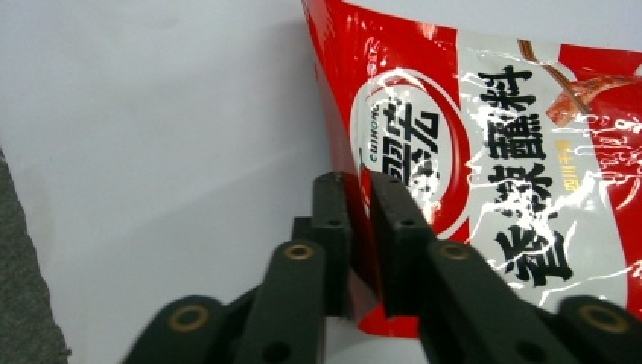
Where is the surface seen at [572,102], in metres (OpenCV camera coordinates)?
(0.122, -0.038, 0.158)

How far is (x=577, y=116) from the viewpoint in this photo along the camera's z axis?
0.156 meters

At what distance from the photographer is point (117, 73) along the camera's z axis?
0.151 metres

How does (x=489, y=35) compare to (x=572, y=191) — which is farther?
(x=489, y=35)

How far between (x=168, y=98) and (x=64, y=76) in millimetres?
46

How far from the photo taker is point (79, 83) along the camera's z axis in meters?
0.147

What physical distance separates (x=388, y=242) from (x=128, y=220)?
0.334 ft

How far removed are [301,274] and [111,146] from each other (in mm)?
115

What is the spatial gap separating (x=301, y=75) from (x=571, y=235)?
13.9 centimetres

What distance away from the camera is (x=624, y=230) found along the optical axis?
0.135 m

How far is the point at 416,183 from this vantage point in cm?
14.2

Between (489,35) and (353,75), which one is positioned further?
(489,35)

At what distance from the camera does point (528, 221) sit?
0.139 metres

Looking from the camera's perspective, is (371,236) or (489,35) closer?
(371,236)

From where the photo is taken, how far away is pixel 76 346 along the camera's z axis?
0.108 m

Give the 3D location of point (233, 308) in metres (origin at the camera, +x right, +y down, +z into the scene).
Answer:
(-0.016, 0.024, 0.062)

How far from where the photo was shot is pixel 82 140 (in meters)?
0.136

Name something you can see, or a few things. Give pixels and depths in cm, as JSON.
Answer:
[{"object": "red packet", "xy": [486, 174], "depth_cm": 14.8}]
